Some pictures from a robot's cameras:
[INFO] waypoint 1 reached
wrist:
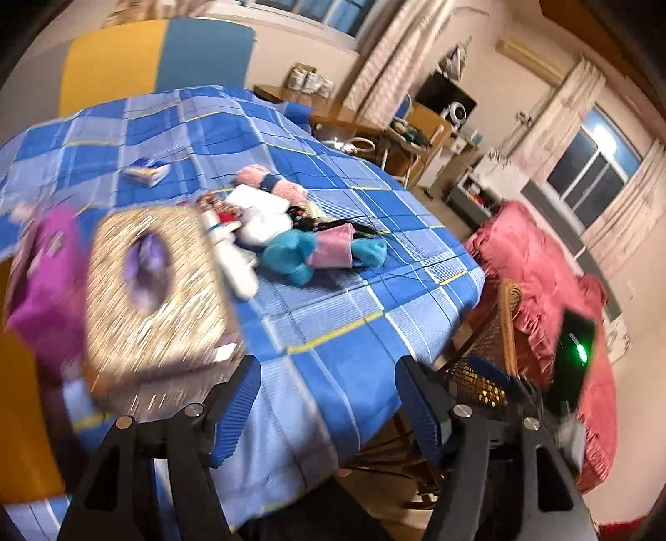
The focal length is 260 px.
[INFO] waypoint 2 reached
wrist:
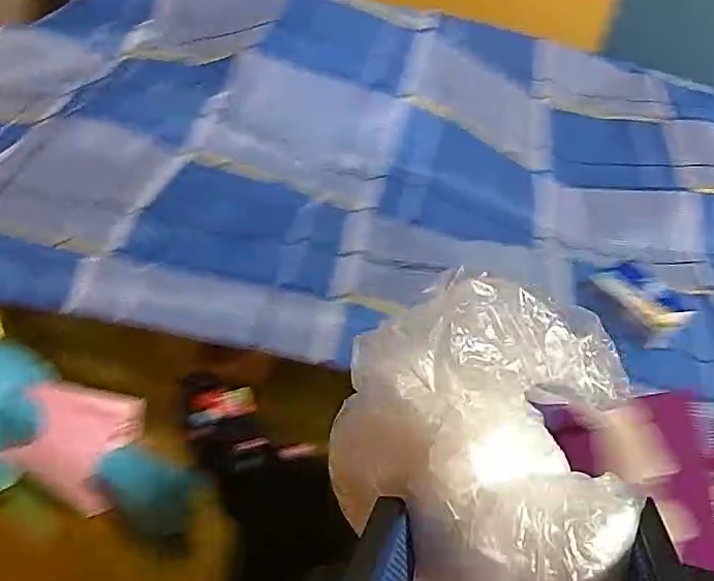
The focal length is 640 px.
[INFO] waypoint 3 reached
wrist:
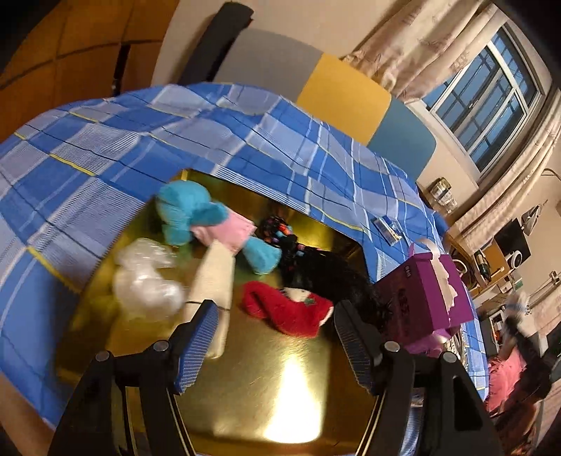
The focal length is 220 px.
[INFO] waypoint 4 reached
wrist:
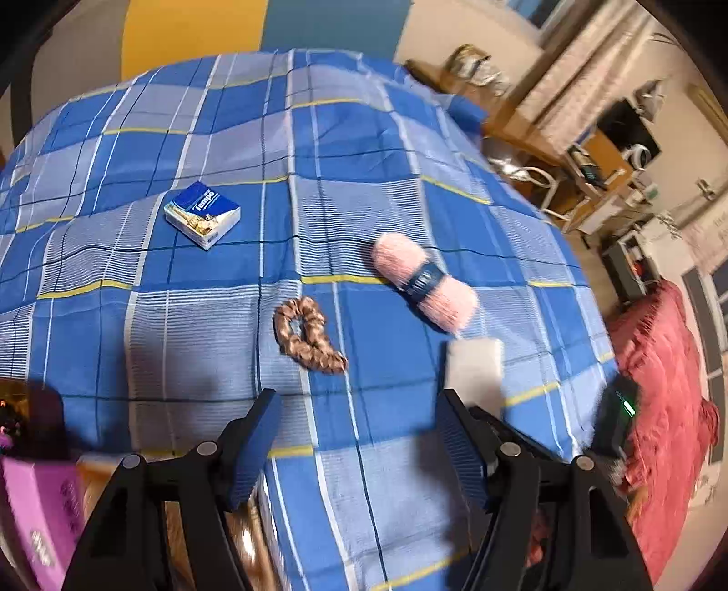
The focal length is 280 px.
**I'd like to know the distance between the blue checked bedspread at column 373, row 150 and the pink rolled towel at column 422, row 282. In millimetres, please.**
219 mm

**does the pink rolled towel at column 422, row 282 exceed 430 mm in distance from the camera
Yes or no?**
no

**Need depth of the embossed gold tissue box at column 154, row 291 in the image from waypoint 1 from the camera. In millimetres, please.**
150 mm

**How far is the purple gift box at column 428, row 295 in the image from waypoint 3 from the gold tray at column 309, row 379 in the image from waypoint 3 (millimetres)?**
154 mm

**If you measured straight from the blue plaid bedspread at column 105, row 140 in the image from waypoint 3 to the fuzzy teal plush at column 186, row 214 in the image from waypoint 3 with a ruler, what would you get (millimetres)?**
296 mm

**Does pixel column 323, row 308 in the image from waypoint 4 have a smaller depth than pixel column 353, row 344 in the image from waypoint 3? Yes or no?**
no

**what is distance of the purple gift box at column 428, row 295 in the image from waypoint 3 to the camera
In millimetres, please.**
176 mm

